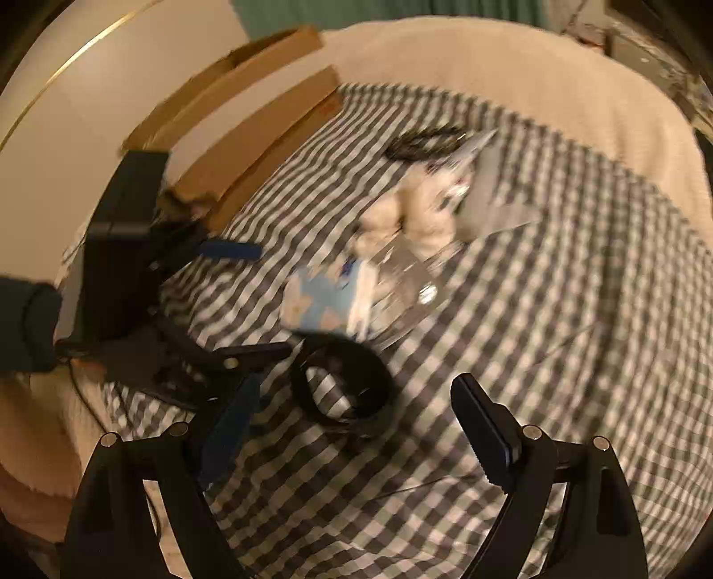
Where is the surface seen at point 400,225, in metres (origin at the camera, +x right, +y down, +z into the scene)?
(0.035, -0.058, 0.214)

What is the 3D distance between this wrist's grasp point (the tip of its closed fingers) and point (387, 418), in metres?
0.052

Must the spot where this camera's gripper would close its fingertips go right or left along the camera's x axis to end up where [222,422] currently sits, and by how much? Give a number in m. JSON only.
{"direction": "left", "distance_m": 0.045}

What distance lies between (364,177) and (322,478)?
26.3cm

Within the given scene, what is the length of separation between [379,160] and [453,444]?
0.864ft

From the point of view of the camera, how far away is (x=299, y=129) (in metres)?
0.291

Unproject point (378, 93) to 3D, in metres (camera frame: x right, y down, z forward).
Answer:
(0.028, -0.268, 0.287)

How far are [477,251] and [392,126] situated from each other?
19.0cm

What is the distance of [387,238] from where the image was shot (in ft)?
0.690

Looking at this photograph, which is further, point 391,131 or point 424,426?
point 391,131

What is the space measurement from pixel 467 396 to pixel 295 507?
13.7 centimetres

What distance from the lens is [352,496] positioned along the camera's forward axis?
0.144 metres

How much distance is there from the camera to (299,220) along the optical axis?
0.806ft

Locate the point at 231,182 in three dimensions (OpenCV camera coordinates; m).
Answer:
(-0.134, -0.122, 0.252)

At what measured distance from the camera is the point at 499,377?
0.158 metres

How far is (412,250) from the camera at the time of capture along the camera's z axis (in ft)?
0.660

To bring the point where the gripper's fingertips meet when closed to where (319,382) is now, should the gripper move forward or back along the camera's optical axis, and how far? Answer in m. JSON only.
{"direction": "forward", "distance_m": 0.046}

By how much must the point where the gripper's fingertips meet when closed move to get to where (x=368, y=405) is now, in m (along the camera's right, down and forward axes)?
(0.006, 0.031, 0.034)

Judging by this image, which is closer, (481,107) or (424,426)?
(424,426)

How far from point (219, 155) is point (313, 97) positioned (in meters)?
0.151

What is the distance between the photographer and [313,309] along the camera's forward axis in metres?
0.184

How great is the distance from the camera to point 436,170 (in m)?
0.220

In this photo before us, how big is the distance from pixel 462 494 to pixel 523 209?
230 mm

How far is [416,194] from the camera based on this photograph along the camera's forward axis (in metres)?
0.207

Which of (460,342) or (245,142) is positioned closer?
(460,342)
